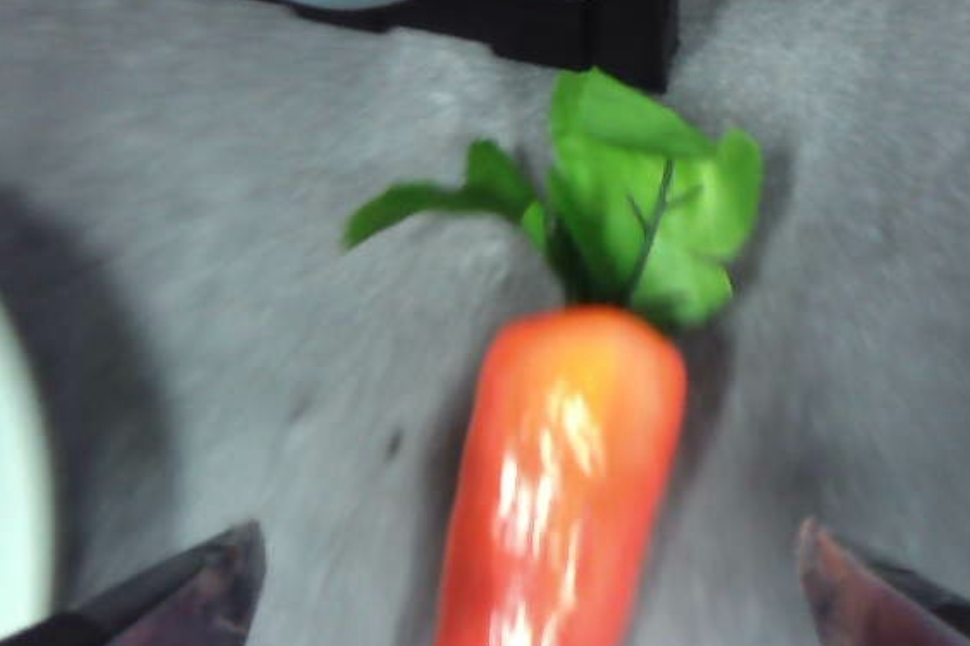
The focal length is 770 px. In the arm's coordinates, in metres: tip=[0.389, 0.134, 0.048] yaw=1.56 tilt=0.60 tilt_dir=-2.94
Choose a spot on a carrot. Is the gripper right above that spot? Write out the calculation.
Carrot: pixel (550, 533)
Where the gripper would land: (536, 542)
Offset right in the image: about 0.002 m
Offset up in the image: about 0.001 m
Image right, in the arm's axes = (cos(yaw), sin(yaw)) = (cos(1.56), sin(1.56)) = (0.011, 1.000)
Image up, in the arm's axes = (-sin(yaw), cos(yaw)) = (-1.000, 0.011)
Move = offset right * image right + offset up * image up = 0.002 * (0.011, 1.000) + 0.001 * (-1.000, 0.011) = (-0.001, 0.002) m
Goal = tip + move = (0.389, 0.134) + (-0.001, 0.002) = (0.388, 0.136) m
Distance to move = sqrt((-0.001)^2 + 0.002^2) = 0.002 m
Lined up (within 0.02 m)? 0.002 < 0.02, so yes
